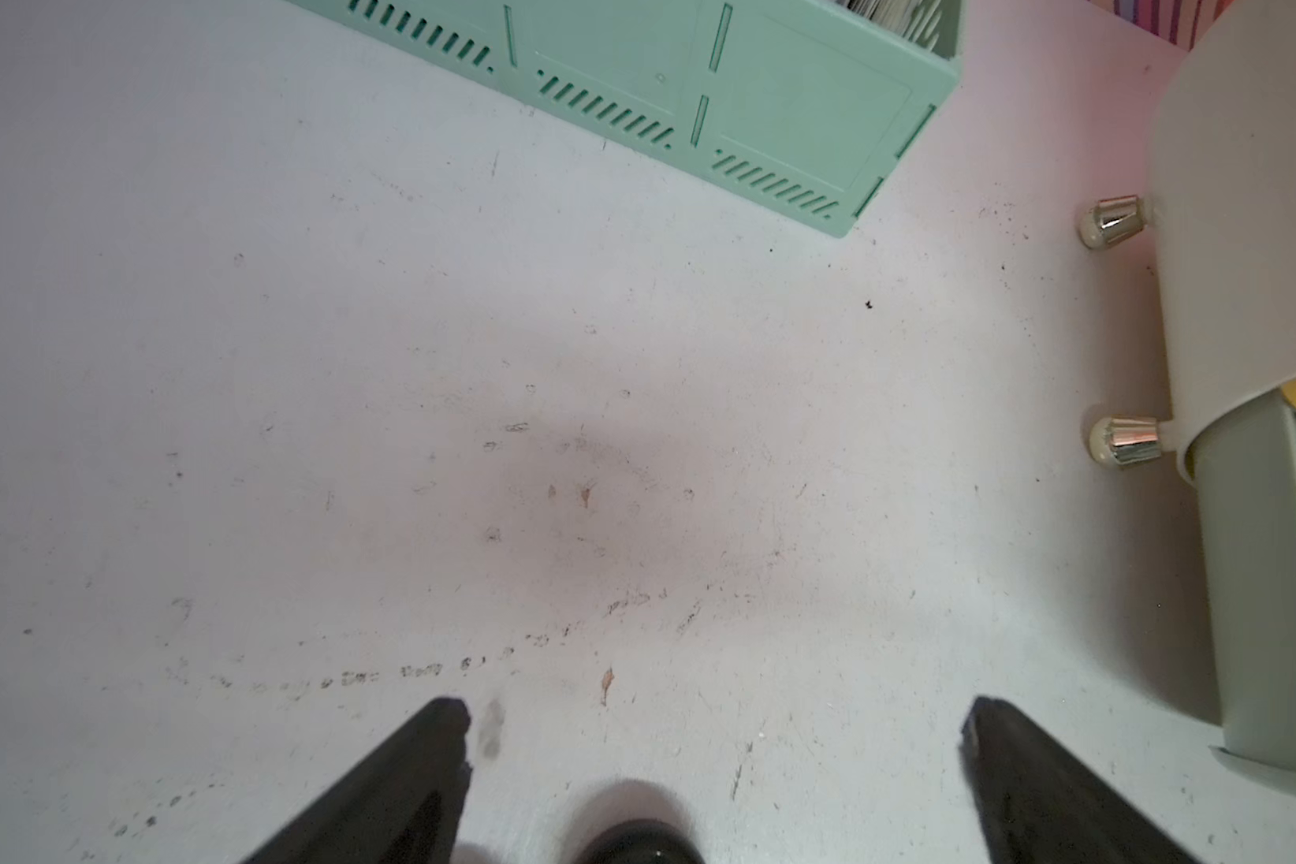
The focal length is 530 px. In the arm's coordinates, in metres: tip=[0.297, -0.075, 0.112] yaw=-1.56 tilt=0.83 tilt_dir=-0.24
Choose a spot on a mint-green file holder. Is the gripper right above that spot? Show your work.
Mint-green file holder: pixel (705, 66)
Going straight down, the gripper lands at: (642, 679)
Error right in the image ≈ 0.007 m
Error up in the image ≈ 0.205 m
Image right, in the arm's axes = (cos(yaw), sin(yaw)) = (cos(-1.56), sin(-1.56)) = (0.011, -1.000)
Image up, in the arm's axes = (-sin(yaw), cos(yaw)) = (1.000, 0.011)
Move = error right × image right + error up × image up = 0.007 × (0.011, -1.000) + 0.205 × (1.000, 0.011) = (0.205, -0.005) m
New position = tip + move = (0.297, -0.075) + (0.205, -0.005) = (0.502, -0.080) m
Length of the move = √(0.205² + (-0.005)²) = 0.205 m
Lined up (within 0.02 m)? 0.205 ≥ 0.02, so no
